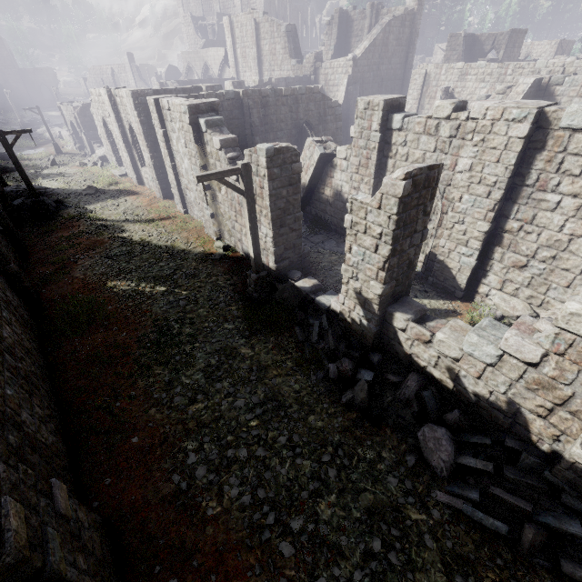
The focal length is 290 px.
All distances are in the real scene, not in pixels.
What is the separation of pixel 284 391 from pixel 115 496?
402 cm

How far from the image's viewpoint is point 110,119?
22.7 m

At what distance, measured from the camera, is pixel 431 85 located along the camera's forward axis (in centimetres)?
2508

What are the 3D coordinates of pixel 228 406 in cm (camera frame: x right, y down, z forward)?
(-155, 289, 724)

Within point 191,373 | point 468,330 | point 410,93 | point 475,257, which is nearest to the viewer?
point 468,330

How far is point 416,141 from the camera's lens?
10.1 metres

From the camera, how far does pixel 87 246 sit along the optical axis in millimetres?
14555

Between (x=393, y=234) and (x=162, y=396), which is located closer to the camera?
(x=393, y=234)

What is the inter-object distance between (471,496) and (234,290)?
8991mm

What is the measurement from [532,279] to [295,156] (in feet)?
27.0

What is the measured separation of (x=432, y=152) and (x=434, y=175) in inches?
200

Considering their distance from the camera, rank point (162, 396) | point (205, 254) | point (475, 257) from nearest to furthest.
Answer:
point (162, 396) → point (475, 257) → point (205, 254)

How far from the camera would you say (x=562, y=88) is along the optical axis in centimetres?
1655

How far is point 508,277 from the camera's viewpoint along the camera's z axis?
9430 millimetres

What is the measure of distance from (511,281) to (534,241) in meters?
1.46

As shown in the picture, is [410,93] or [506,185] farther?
[410,93]

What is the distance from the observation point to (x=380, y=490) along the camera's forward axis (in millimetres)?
5715

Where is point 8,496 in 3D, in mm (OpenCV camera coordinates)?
(-3051, 2226, 3145)

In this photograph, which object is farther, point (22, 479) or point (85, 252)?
point (85, 252)

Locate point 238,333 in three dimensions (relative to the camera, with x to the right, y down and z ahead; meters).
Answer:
(-1.69, 1.36, 9.38)

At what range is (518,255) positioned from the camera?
8953mm

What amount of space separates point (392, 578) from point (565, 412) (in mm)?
3965

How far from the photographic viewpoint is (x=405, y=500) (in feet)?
18.3
